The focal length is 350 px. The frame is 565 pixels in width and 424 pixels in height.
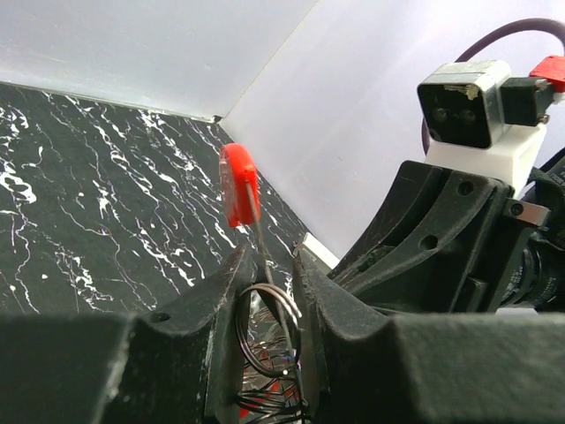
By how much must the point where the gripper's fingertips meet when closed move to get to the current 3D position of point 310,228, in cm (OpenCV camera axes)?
(8.1, 1.4, 66.1)

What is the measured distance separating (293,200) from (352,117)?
0.760ft

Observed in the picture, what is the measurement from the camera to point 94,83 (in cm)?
56.6

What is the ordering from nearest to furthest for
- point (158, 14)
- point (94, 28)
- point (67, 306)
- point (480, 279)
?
point (480, 279) < point (67, 306) < point (94, 28) < point (158, 14)

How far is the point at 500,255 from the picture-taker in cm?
17.3

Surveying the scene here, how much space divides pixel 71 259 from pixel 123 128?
294 mm

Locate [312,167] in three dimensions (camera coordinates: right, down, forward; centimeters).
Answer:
(8.7, -11.1, 81.9)

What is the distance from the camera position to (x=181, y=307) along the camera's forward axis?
3.33 inches

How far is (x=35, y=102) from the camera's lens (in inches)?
17.97

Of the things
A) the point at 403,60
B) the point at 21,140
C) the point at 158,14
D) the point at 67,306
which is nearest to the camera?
the point at 67,306

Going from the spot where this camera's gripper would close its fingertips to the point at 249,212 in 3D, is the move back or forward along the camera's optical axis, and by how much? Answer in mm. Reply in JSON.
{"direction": "back", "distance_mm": 18}

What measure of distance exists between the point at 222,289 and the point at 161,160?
1.697 ft

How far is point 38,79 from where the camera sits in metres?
0.490

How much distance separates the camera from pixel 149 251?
1.355 ft

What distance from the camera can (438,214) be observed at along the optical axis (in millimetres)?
173

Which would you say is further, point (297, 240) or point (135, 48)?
point (297, 240)

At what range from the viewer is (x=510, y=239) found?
0.557 feet

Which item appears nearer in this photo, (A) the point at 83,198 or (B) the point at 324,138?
(A) the point at 83,198

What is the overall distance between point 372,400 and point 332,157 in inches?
30.50

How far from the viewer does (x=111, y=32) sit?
1.712 feet

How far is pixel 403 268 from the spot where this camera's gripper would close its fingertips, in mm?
64

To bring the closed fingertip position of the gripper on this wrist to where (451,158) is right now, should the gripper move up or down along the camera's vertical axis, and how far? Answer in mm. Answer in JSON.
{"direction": "up", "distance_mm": 52}

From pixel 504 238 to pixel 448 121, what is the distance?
0.071m

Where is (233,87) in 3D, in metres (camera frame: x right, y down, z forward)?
(-0.104, -0.307, 0.838)

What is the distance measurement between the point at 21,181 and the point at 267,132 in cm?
58.8

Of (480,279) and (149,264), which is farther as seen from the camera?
(149,264)

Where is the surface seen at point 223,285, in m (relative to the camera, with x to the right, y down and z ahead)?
(-0.015, 0.021, 0.100)
